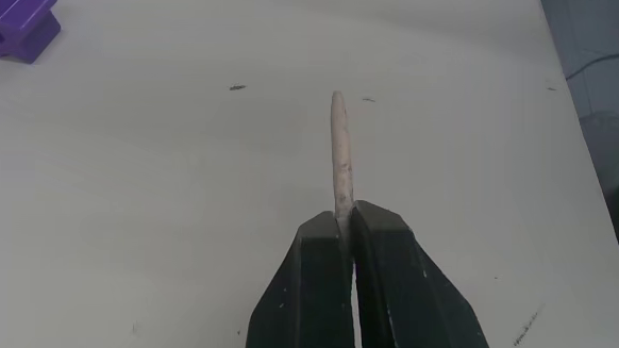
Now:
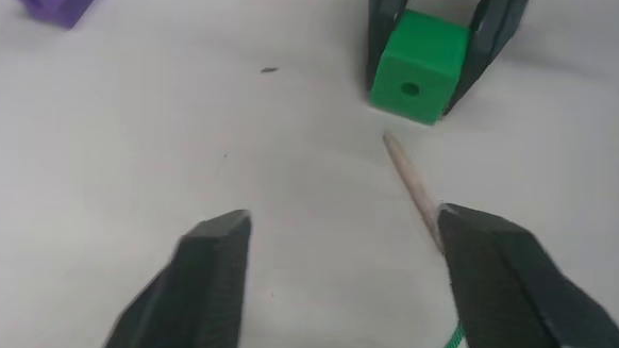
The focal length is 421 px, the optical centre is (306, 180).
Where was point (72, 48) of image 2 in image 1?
[35, 80]
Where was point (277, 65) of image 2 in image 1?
[243, 83]
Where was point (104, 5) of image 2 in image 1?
[66, 41]
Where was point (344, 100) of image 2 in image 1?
[308, 109]
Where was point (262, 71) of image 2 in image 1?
[230, 89]
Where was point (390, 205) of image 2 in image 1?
[365, 193]
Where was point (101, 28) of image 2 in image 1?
[64, 61]
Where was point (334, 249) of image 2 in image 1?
hidden
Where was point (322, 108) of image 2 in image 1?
[289, 116]
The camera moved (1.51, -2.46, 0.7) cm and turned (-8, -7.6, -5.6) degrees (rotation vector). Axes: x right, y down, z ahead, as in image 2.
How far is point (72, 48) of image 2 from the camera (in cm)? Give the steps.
In image 1: (35, 80)
Lens distortion: small
Without the rotation = (35, 80) rotated by (8, 7.6, 5.6) degrees = (111, 2)
Shift in y = 2 − 48 = -46 px
Pixels from centre = 2 − 180 = -178 px
Depth = (focal length × move down − pixels from centre × move ahead) ÷ shift = (421 × (-2.46) − (-178) × 0.7) ÷ (-46) = (-1035.66 − (-124.6)) ÷ (-46) = -911.06 ÷ (-46) = 19.8 cm
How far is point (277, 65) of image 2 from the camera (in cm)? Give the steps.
In image 1: (243, 83)
Lens distortion: small
Without the rotation = (243, 83) rotated by (8, 7.6, 5.6) degrees = (311, 17)
Shift in y = 17 − 65 = -48 px
Pixels from centre = 17 − 180 = -163 px
Depth = (focal length × move down − pixels from centre × move ahead) ÷ shift = (421 × (-2.46) − (-163) × 0.7) ÷ (-48) = (-1035.66 − (-114.1)) ÷ (-48) = -921.56 ÷ (-48) = 19.2 cm
